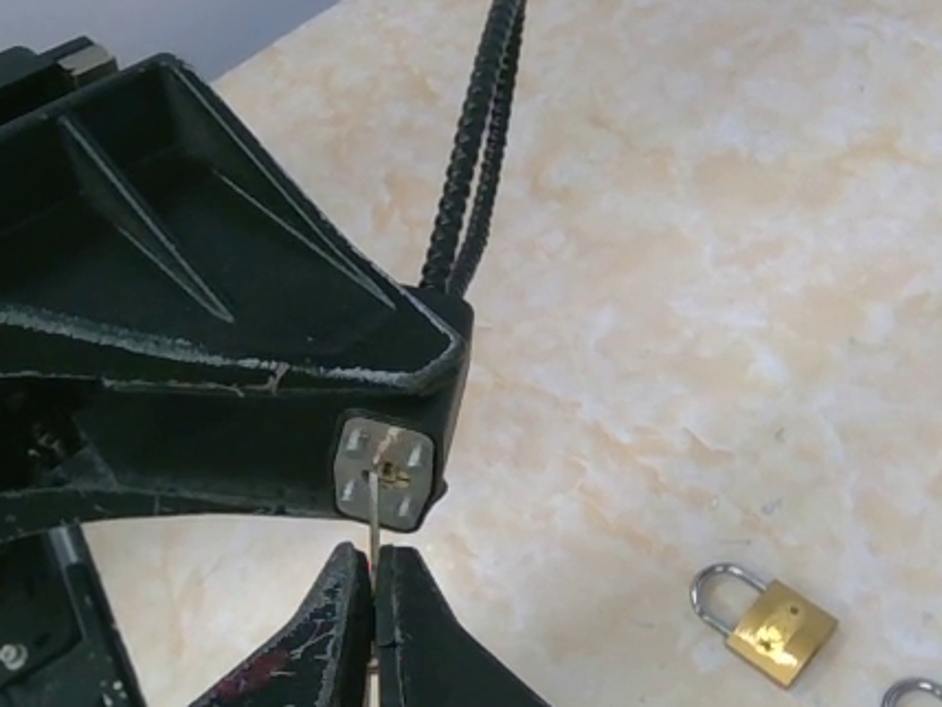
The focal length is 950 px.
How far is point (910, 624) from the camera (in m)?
0.401
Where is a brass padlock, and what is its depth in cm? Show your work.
Location: (778, 637)
Opposite edges: (698, 574), (813, 655)
Size in pixels = √((813 − 698)² + (655 − 574)²) = 141 px
Physical size ≈ 5.9 cm
Distance from the camera = focal length × physical size ÷ size in pixels = 950 × 5.9 ÷ 141 = 39.8 cm
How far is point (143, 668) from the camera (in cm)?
49.6
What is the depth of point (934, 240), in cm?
48.1
